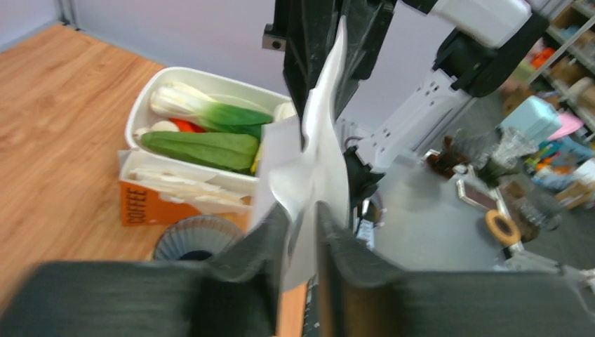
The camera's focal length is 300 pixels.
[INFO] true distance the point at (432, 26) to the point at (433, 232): 479 millimetres
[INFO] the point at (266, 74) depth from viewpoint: 823 millimetres
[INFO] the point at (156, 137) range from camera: 501 millimetres
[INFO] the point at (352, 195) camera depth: 594 millimetres
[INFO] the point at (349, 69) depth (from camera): 154 millimetres
